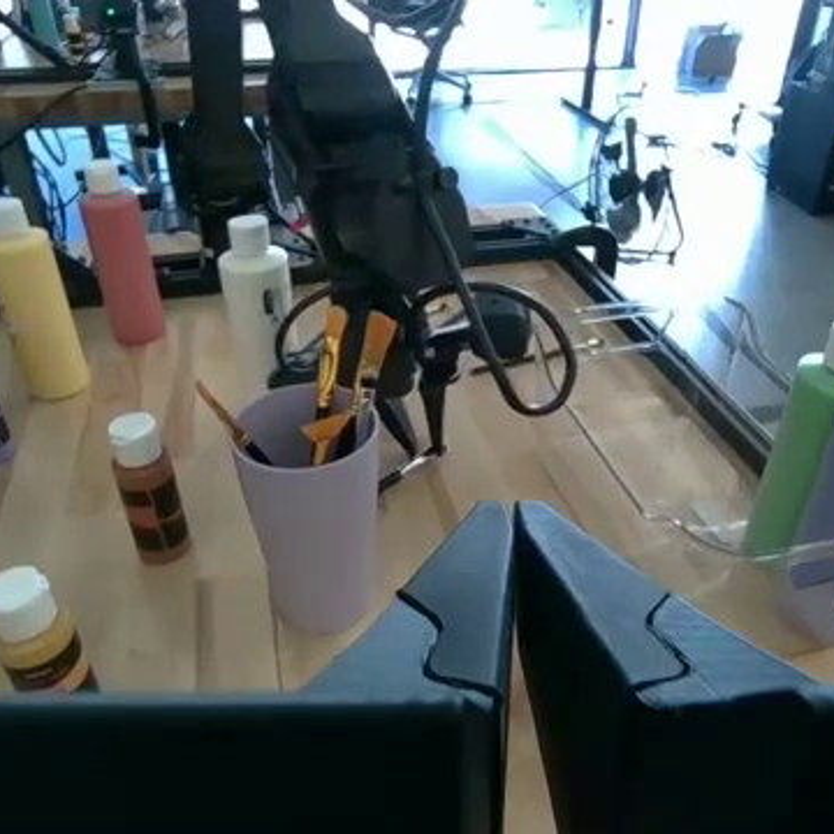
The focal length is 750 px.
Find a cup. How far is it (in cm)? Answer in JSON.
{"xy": [311, 501], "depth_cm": 37.8}
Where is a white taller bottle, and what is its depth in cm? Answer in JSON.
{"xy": [255, 262], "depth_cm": 52.9}
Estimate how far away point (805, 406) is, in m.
0.41
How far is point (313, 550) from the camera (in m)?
0.40
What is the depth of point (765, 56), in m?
4.69
